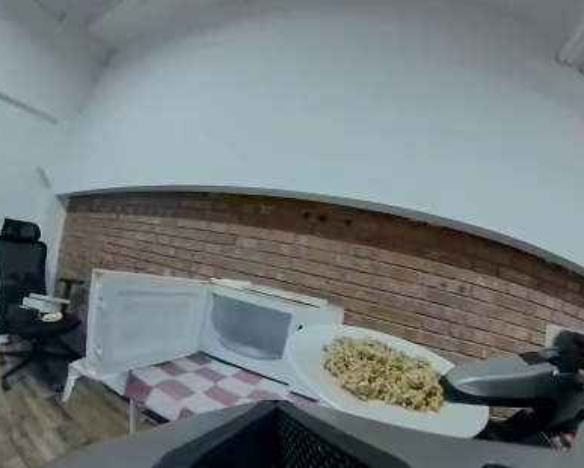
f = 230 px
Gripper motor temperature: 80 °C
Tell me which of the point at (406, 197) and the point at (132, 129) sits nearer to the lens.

The point at (406, 197)

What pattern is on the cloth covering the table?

Checkered squares

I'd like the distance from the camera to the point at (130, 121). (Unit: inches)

56 inches

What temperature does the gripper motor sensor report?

The gripper motor temperature is 80 °C.

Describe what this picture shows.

A gripper holds a white plate of food near an open white microwave on a table, with a brick and white wall behind and an office chair to the left.

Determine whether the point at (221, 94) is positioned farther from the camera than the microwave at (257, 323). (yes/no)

Yes

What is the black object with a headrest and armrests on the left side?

It is an office chair.

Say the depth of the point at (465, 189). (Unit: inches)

31 inches

